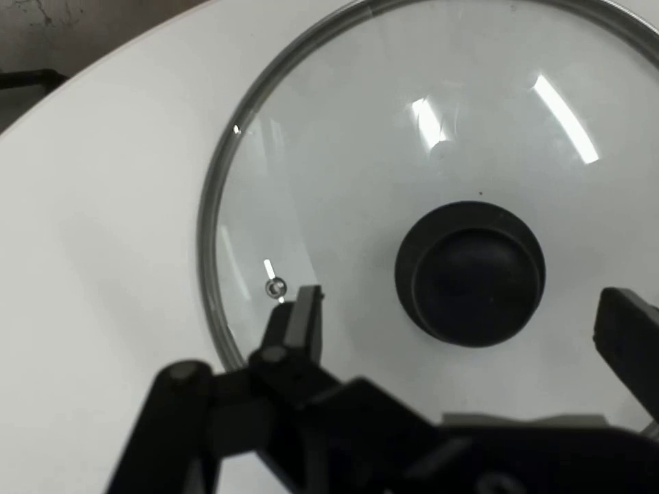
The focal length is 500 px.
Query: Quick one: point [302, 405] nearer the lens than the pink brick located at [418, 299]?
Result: I can't tell, because I don't see any pink brick.
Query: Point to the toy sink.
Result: I'd need a view that shows the toy sink, and this one doesn't.
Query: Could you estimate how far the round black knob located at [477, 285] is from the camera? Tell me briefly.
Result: Close to 18.7 cm.
